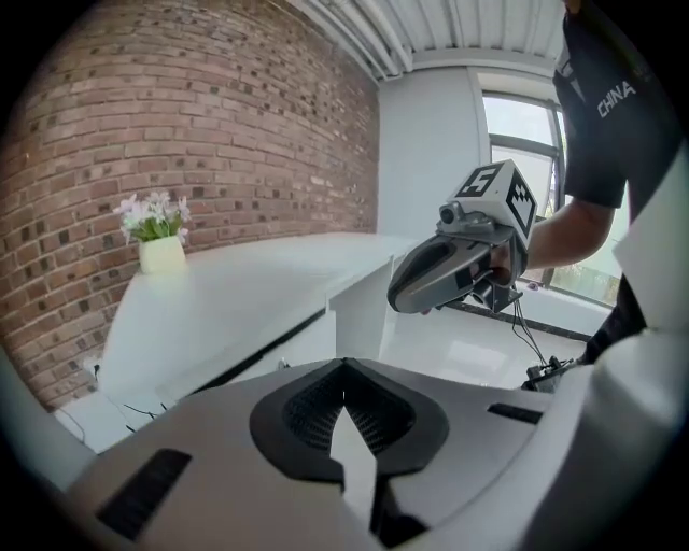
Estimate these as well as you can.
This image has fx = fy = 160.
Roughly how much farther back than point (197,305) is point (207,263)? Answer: 0.187m
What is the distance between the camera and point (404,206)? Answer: 1.684m
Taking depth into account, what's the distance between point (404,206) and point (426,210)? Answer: 0.255m
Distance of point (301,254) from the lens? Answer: 0.485m
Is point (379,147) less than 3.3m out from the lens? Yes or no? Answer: Yes
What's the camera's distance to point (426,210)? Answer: 1.567m
